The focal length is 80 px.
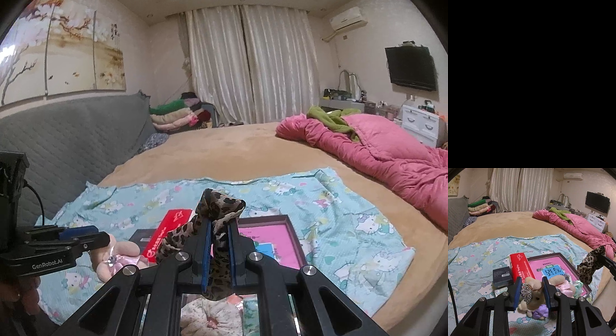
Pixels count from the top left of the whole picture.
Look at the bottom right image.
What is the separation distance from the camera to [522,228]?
81.1 centimetres

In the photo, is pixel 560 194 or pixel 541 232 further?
pixel 560 194

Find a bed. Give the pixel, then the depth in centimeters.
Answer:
(510, 225), 86.4 centimeters

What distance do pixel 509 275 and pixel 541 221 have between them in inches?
39.22

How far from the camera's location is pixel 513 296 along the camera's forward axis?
0.240ft

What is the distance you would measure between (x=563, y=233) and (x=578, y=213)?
6.484 ft

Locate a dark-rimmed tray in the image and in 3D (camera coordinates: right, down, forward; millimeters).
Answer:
[546,256], at (81, 23, 447)

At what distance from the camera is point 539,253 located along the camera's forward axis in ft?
1.66

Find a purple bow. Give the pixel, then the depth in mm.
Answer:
[541,310], 201 mm

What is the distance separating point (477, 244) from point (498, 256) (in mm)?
248

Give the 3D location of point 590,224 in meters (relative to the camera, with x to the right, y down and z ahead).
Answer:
(0.879, -0.449, 0.919)

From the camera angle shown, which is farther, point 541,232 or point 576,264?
point 541,232

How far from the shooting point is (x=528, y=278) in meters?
0.14

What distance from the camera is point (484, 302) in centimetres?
5.8

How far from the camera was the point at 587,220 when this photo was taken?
1654mm

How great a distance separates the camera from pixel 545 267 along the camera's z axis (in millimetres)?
398

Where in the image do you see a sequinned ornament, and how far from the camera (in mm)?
(526, 292), 106 mm

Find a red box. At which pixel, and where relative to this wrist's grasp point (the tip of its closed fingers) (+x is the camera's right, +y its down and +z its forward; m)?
(520, 266), offset (-0.044, 0.008, 0.163)

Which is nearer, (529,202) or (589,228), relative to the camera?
(589,228)

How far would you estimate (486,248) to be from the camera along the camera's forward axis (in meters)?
0.48

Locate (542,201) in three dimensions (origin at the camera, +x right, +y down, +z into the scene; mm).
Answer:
(428, -2040, 2698)

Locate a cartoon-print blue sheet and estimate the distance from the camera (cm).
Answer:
[468, 261], 37.5 cm

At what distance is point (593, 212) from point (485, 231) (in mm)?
2670
